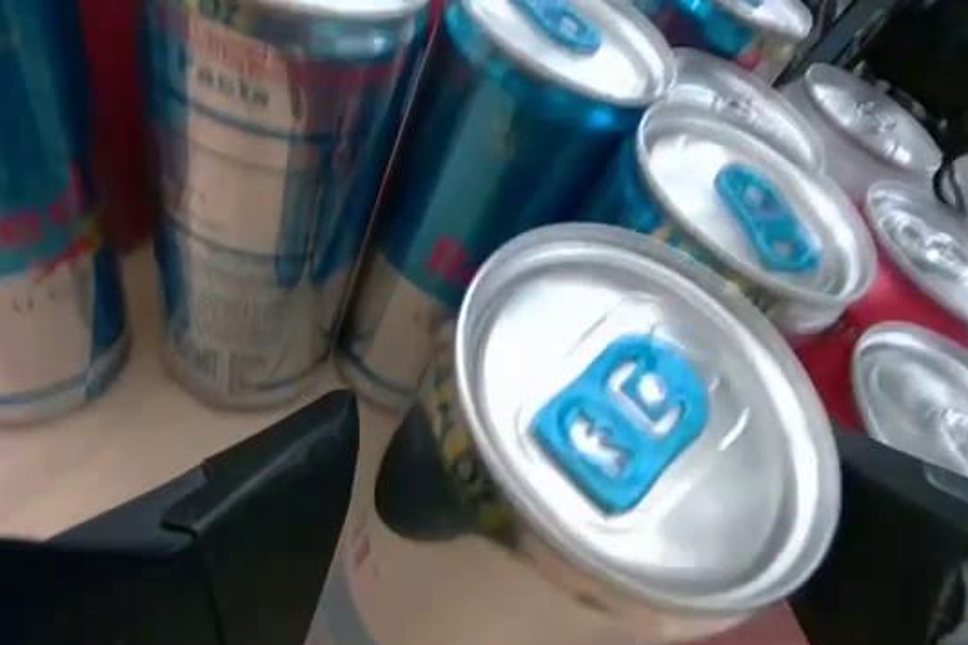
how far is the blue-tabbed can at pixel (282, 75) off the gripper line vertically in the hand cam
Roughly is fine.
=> Up by 6 cm
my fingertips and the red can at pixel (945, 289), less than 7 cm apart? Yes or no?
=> No
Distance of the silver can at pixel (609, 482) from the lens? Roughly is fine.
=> 6 cm
